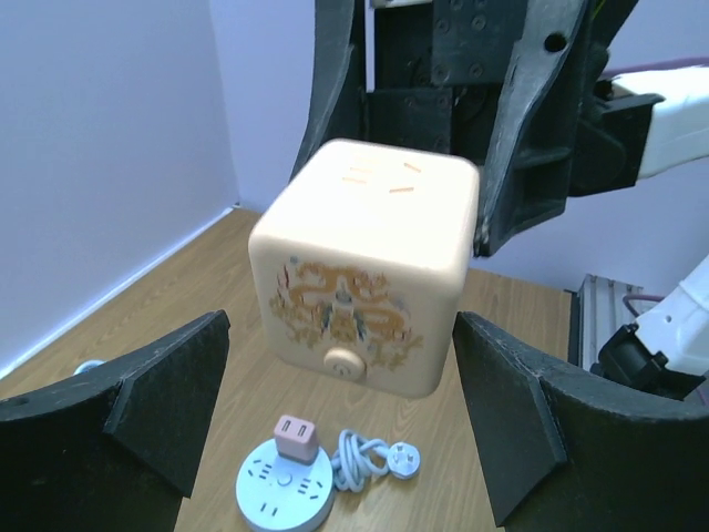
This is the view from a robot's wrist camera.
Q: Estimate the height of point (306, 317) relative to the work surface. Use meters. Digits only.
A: 0.390
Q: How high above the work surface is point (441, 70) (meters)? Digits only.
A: 0.432
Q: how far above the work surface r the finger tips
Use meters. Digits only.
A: 0.371
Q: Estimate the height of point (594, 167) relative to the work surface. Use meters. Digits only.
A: 0.372
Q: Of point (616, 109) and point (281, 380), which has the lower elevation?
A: point (281, 380)
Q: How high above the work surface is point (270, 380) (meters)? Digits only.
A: 0.000
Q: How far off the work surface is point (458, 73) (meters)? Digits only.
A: 0.432
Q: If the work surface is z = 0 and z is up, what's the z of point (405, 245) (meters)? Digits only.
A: 0.416
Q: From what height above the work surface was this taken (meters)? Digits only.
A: 0.474
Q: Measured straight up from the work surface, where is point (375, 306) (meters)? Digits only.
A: 0.400
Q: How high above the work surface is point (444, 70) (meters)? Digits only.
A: 0.432
